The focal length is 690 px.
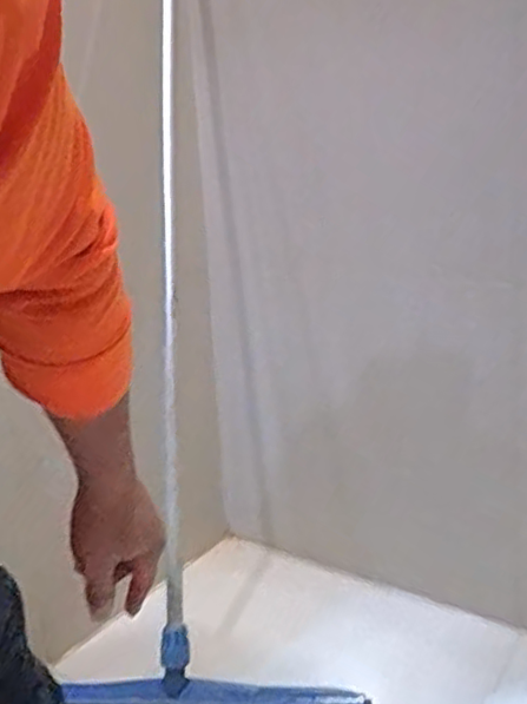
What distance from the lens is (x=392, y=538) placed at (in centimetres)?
128.5

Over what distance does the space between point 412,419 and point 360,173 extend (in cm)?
43.7

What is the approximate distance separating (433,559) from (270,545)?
30.7 cm

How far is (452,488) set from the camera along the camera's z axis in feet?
3.971

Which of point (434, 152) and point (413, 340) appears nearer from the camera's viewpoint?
point (434, 152)

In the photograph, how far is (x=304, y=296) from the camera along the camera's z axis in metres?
1.235

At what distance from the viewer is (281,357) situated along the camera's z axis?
1318mm

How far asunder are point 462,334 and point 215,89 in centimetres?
59.0

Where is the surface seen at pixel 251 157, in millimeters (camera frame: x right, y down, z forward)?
(-20, -339, 1182)

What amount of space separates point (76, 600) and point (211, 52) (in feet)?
2.977

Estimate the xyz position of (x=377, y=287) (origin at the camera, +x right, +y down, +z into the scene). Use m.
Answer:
(0.188, -0.108, 1.134)

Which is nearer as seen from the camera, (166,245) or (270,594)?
(166,245)

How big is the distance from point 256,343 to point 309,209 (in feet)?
1.007

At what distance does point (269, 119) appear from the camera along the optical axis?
112.6 cm

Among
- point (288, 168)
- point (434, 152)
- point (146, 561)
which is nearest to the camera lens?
point (146, 561)

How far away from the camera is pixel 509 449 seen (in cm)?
113.2

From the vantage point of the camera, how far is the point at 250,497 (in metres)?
1.406

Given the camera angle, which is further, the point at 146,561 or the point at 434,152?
the point at 434,152

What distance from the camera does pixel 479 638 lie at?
3.506 ft

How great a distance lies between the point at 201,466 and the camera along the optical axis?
134.5 centimetres

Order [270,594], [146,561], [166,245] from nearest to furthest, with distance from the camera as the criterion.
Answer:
[146,561] → [166,245] → [270,594]

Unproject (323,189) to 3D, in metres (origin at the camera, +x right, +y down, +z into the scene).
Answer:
(0.098, -0.266, 1.110)

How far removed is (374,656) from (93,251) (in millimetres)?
922
